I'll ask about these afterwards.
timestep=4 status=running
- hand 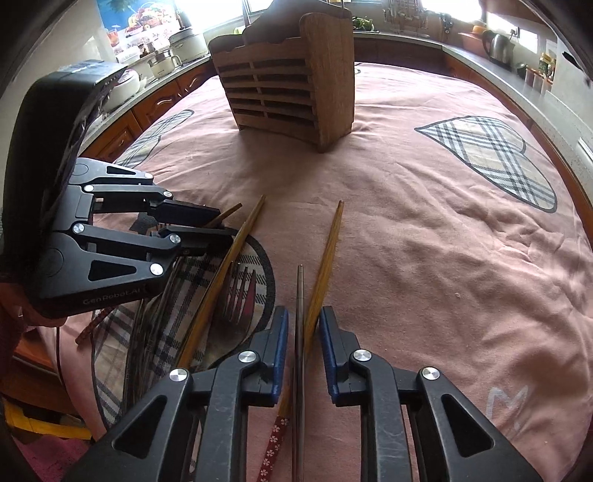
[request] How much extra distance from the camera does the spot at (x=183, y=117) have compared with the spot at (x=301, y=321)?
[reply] 22.5 centimeters
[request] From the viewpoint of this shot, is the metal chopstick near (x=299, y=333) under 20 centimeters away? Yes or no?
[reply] Yes
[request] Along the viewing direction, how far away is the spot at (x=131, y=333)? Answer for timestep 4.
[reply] 13.6 centimeters
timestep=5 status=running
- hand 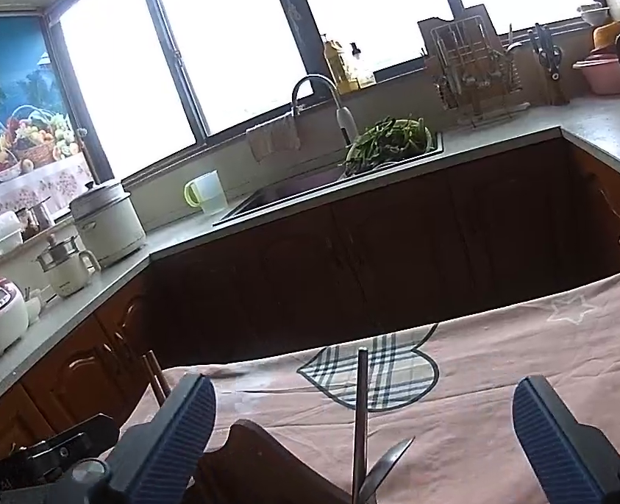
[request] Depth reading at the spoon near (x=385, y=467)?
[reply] 15.7 centimeters
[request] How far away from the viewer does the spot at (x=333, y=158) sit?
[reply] 183.3 centimeters
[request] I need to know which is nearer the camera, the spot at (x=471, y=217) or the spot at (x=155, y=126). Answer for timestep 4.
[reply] The spot at (x=471, y=217)
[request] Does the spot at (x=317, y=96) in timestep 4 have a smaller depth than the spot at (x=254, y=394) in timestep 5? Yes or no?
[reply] Yes
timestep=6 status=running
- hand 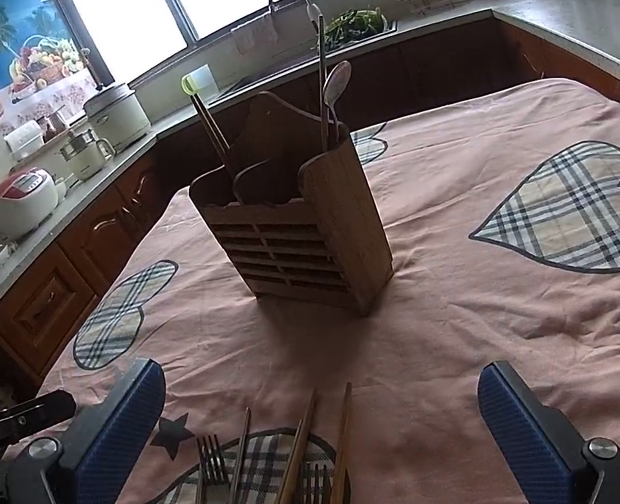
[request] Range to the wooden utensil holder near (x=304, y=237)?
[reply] 31.8 centimeters
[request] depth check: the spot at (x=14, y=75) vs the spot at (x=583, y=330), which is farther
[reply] The spot at (x=14, y=75)
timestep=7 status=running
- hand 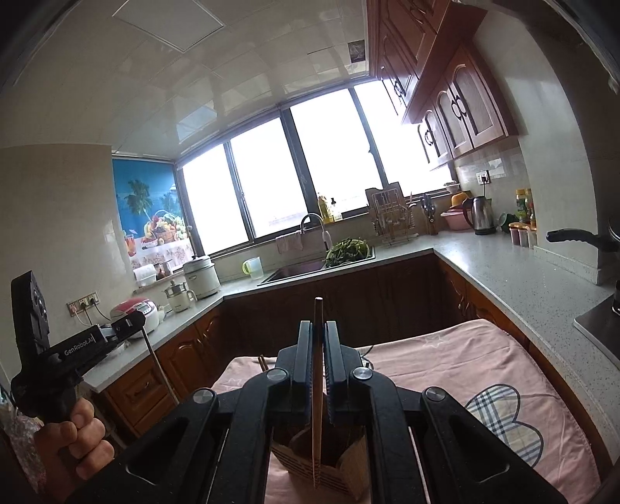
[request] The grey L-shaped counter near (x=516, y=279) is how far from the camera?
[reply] 55.5 centimeters
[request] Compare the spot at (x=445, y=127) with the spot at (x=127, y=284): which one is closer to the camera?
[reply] The spot at (x=445, y=127)
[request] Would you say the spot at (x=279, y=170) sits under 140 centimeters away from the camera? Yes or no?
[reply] No
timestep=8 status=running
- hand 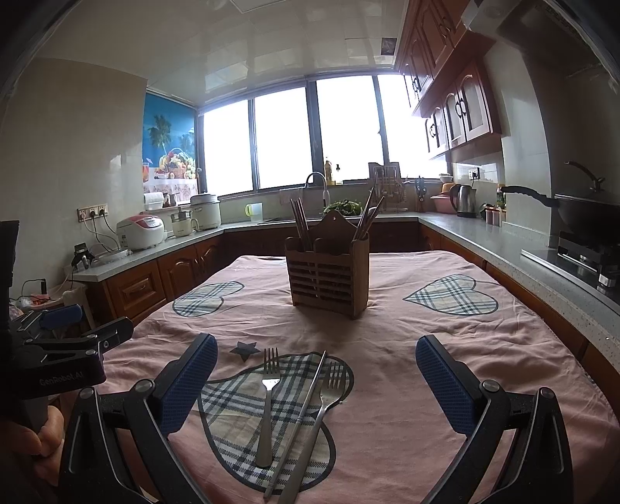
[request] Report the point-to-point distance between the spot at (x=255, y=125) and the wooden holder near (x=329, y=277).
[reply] 244.8 centimeters
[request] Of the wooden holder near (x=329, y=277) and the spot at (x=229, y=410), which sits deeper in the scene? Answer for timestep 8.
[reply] The wooden holder near (x=329, y=277)
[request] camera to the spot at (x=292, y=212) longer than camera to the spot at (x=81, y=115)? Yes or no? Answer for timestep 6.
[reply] No
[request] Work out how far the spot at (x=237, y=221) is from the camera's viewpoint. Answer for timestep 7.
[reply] 230.2 centimeters
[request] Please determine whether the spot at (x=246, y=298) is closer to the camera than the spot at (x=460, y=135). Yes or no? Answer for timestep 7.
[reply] No
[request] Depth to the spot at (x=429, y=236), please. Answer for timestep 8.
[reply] 122.2 centimeters
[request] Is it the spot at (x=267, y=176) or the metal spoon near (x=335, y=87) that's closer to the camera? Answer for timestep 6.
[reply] The metal spoon near (x=335, y=87)
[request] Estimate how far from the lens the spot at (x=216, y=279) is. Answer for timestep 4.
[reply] 14.6 centimeters
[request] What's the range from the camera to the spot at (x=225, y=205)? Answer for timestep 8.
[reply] 232.3 centimeters
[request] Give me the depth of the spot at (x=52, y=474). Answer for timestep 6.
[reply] 6.4 centimeters
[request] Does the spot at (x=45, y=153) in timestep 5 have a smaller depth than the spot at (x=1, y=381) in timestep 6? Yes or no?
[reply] No
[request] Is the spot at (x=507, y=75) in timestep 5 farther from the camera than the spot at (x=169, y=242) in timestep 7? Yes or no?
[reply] No
